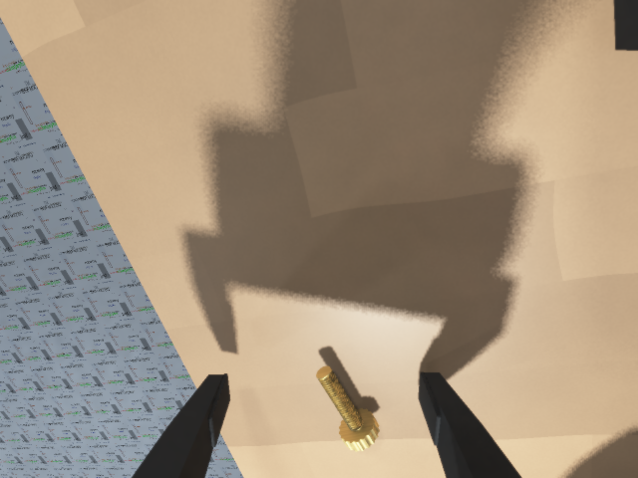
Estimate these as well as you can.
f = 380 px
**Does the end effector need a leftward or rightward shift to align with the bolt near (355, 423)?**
right

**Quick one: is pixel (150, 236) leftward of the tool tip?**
yes

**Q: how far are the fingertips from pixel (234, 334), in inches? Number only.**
1.5

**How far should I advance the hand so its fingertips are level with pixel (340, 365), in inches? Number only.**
0.3

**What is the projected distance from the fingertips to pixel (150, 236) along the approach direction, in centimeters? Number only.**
1.1

